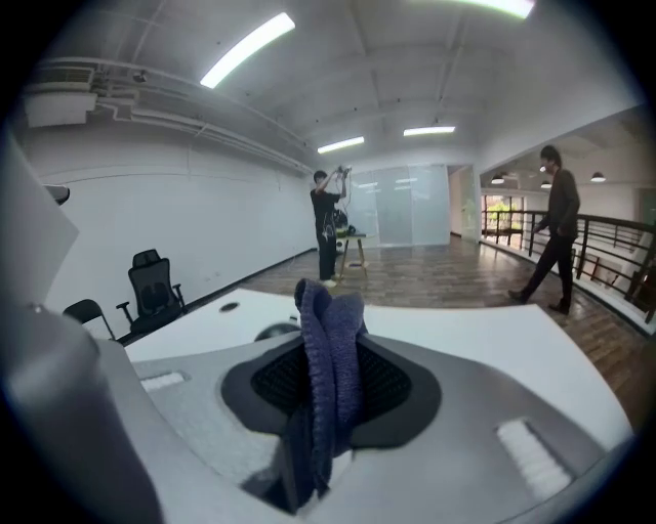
farther-by point (420, 160) vs point (206, 286) (meters) ... 1.28
point (207, 155) depth (from camera) (meters) ... 1.86
line length point (206, 286) to point (420, 160) (meters) ... 5.37
